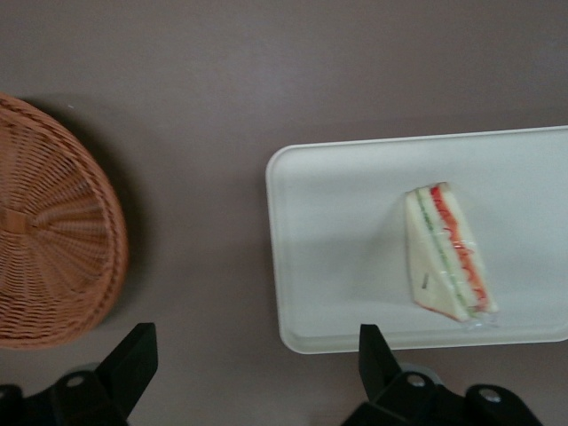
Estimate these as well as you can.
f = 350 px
I want to know how far the sandwich seen at (448, 253) is from the camera.
(a) 16 cm (b) 34 cm
Answer: b
How far does the spot at (454, 268) lie from the point of view of this shot?
(a) 33 cm (b) 17 cm
Answer: a
hey which is further back, the spot at (55, 375) or the basket seen at (53, 257)
(a) the basket seen at (53, 257) (b) the spot at (55, 375)
Answer: b
the depth at the spot at (214, 112)?
(a) 19 cm (b) 10 cm (c) 38 cm
Answer: c
Which is the more distant of the spot at (82, 345) and the spot at (437, 106)?
(a) the spot at (82, 345) (b) the spot at (437, 106)
Answer: a
So how far away from us is the spot at (420, 90) in this picture?
(a) 36 cm (b) 24 cm (c) 15 cm (d) 10 cm
Answer: a
Depth of the spot at (458, 303) from the viewer?
(a) 15 cm (b) 32 cm
Answer: b
What distance is there between the sandwich seen at (448, 253) and the basket seen at (53, 257)?
(a) 26 cm (b) 15 cm (c) 45 cm
Answer: c
